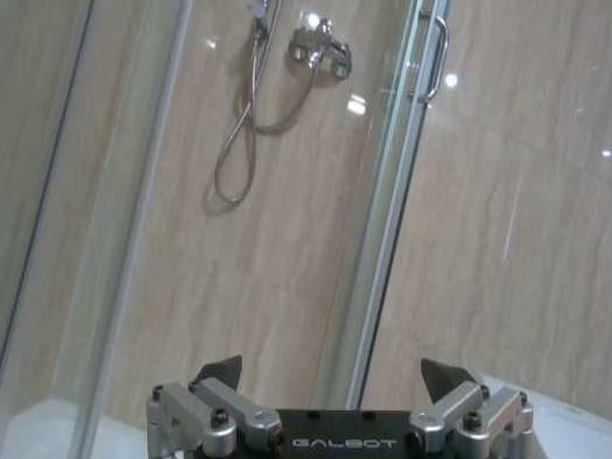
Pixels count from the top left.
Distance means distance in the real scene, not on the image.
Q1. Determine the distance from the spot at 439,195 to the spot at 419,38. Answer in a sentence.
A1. Taking depth into account, the spot at 439,195 and the spot at 419,38 are 19.6 in apart.

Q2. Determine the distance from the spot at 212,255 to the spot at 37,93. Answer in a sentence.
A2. Taking depth into account, the spot at 212,255 and the spot at 37,93 are 21.0 in apart.

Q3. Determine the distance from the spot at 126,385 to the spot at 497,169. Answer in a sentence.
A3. Taking depth into account, the spot at 126,385 and the spot at 497,169 are 50.5 in apart.

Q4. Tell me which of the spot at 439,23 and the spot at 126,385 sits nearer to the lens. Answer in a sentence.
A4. Weighing the spot at 439,23 against the spot at 126,385 for camera distance, the nearer is the spot at 439,23.

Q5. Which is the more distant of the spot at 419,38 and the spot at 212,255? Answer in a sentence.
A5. Of the pair the spot at 419,38 and the spot at 212,255, the one farther out is the spot at 212,255.

